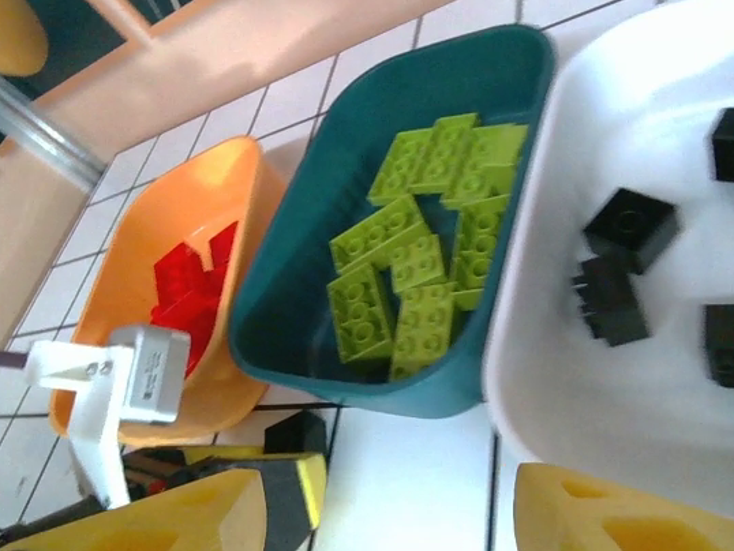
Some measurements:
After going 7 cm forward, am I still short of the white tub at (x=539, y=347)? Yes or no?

yes

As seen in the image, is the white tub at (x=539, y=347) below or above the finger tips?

In the image, the white tub at (x=539, y=347) is above the finger tips.

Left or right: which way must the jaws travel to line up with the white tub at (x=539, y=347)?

Right, as far as I can tell.

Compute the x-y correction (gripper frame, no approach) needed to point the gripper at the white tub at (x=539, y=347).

Move 7.0 cm right and 5.2 cm down.

